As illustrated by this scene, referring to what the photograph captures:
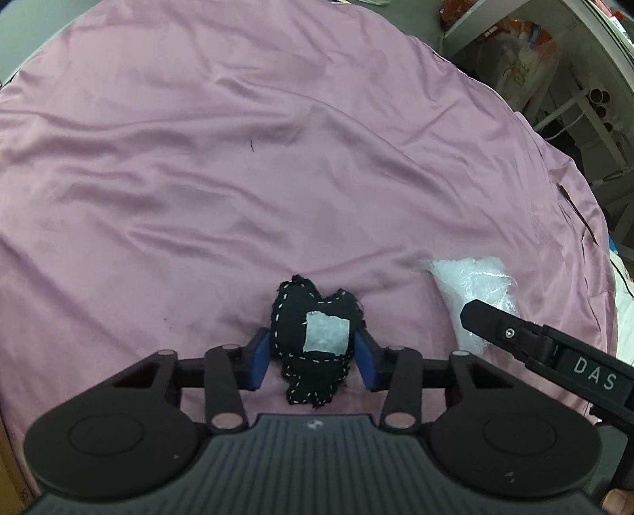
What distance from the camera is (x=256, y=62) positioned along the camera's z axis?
0.668 feet

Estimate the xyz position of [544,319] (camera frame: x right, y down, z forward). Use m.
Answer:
(0.219, 0.053, 0.214)

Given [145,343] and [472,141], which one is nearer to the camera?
[145,343]

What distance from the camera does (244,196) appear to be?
175 mm

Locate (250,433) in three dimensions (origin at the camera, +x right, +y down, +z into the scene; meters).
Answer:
(-0.014, 0.036, 0.055)

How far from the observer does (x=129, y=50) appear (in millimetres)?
179

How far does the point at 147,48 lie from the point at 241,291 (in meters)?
0.241

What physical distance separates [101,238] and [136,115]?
3.81 inches

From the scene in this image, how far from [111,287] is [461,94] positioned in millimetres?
348

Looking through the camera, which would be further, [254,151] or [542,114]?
[542,114]

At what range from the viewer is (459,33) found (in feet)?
1.156

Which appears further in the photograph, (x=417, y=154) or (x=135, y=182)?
(x=417, y=154)

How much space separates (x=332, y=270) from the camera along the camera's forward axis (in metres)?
0.175

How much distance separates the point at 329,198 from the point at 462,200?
113 millimetres

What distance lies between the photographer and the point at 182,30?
19.5cm

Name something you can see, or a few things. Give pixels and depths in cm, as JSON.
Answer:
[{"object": "black fabric pouch", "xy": [293, 317], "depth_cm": 14.7}, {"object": "bag", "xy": [468, 281], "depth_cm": 16.3}, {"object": "pink sheet", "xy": [237, 158], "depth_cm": 18.0}]

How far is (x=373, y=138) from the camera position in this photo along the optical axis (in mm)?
204

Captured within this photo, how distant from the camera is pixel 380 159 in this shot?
0.203 metres
